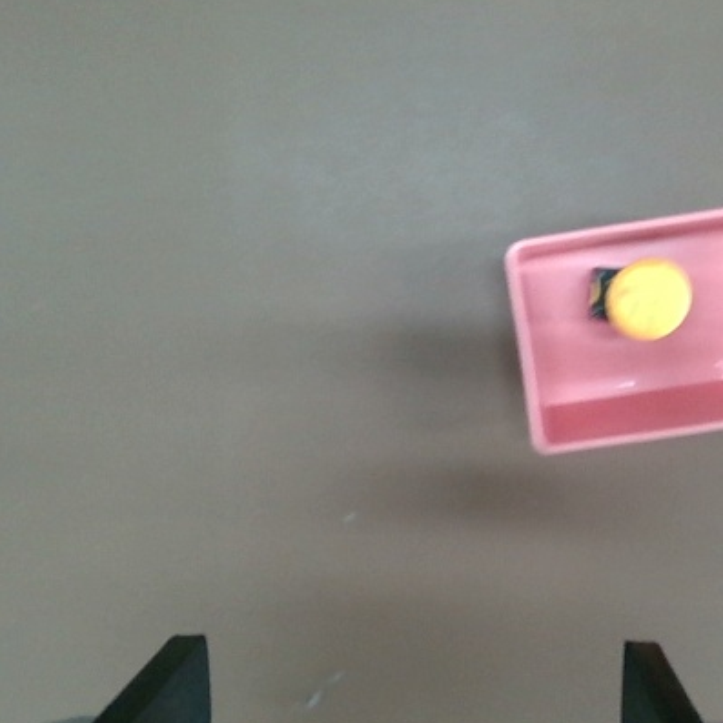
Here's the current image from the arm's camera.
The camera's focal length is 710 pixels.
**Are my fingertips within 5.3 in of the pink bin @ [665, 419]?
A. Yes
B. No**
B.

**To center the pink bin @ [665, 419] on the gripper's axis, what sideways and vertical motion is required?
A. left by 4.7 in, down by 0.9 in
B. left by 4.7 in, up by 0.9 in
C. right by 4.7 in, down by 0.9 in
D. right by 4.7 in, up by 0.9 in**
D.

